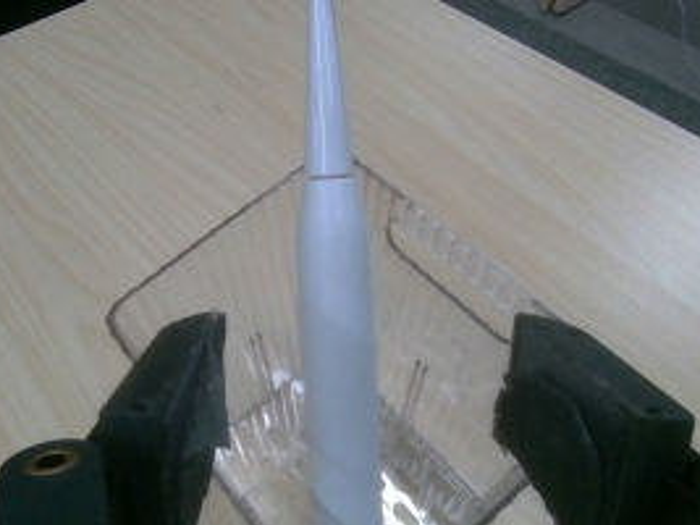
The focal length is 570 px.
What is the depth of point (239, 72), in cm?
39.7
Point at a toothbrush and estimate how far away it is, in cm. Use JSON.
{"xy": [336, 342], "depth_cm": 17.4}
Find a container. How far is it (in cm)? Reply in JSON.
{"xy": [192, 276], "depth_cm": 17.7}
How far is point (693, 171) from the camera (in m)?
0.33
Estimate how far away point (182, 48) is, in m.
0.41
